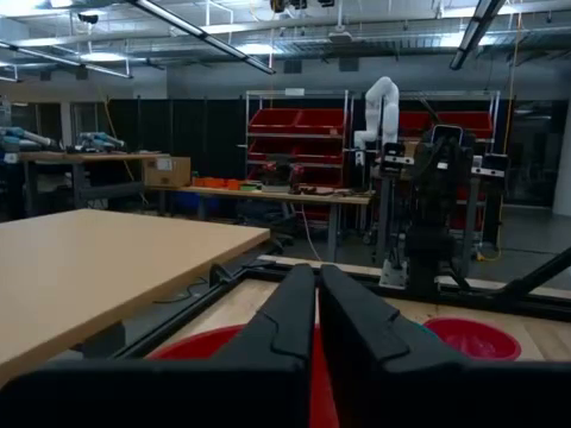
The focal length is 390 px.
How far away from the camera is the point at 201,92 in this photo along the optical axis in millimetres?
5158

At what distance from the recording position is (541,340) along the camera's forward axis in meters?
0.58

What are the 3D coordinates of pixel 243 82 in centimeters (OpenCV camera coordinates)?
(-55.5, -172.8, 508.5)

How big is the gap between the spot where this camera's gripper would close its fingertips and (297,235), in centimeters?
381.8

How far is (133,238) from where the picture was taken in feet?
3.26

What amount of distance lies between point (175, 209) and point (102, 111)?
2.41m

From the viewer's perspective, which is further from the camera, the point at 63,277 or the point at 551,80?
the point at 551,80

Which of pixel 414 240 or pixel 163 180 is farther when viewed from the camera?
pixel 163 180

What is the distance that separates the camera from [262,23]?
4.33m

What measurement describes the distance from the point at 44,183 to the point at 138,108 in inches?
65.65

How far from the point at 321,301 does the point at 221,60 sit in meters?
5.37

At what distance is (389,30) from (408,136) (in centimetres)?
142.9

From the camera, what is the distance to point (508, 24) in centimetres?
389.9

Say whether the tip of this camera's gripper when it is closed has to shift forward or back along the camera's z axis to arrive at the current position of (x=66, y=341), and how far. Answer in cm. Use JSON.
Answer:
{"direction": "forward", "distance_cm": 38.9}

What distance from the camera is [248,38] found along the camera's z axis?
469.5 cm

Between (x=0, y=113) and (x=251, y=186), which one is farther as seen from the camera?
(x=0, y=113)

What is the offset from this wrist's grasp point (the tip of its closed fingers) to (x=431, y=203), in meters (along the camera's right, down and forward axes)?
(0.238, -0.037, 0.547)

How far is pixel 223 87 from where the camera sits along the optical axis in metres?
5.12

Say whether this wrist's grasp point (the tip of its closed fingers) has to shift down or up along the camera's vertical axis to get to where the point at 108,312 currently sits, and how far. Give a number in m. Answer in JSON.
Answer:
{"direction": "down", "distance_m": 0.125}

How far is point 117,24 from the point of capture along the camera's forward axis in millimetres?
4747

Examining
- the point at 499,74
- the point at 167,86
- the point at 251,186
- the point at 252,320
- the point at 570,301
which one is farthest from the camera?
the point at 167,86

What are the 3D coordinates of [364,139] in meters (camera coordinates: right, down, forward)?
(0.538, -0.505, 2.625)

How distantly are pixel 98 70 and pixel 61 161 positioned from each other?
234.3 centimetres

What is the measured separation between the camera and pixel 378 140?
2.59m

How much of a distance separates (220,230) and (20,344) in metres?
0.67

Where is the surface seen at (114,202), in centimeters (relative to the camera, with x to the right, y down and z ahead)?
(-162.8, -10.7, 367.6)

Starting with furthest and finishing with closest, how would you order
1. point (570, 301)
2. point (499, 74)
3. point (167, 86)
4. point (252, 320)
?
point (167, 86) > point (499, 74) > point (570, 301) > point (252, 320)
